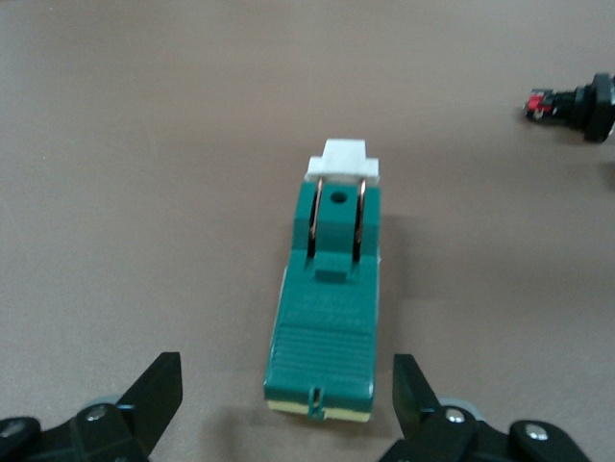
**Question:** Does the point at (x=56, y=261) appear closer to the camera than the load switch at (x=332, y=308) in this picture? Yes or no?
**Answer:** no

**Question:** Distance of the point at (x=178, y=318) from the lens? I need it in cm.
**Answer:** around 19.5 centimetres

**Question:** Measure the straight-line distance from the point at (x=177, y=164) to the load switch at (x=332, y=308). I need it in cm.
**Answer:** around 18.4 centimetres

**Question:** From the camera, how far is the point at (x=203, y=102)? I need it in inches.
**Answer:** around 13.5 inches

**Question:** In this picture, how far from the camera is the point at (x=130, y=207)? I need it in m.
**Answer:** around 0.251 metres

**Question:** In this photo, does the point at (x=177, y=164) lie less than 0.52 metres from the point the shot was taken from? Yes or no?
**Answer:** yes

